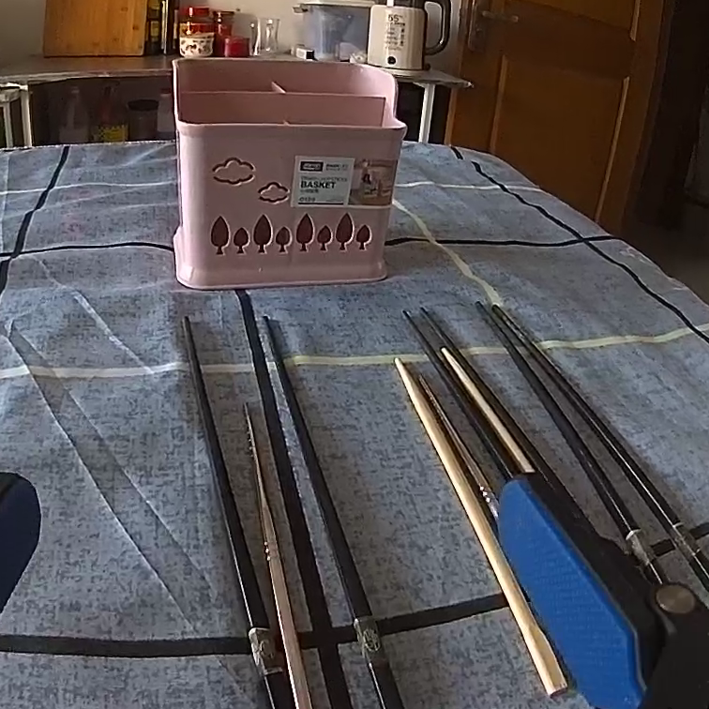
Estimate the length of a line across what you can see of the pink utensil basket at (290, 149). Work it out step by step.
Real span ≈ 13.9 cm
Opposite edges: (179, 174), (394, 172)
Span in pixels = √((394 - 179)² + (174 - 172)²) = 215 px
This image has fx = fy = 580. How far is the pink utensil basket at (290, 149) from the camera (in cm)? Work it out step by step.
Distance = focal length × real span / span in pixels = 580 × 13.9 / 215 = 37.5 cm
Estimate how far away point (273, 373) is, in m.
0.302
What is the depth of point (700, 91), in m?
2.487
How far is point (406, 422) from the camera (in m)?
0.274
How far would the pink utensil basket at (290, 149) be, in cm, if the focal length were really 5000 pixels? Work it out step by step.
Distance = focal length × real span / span in pixels = 5000 × 13.9 / 215 = 323.3 cm
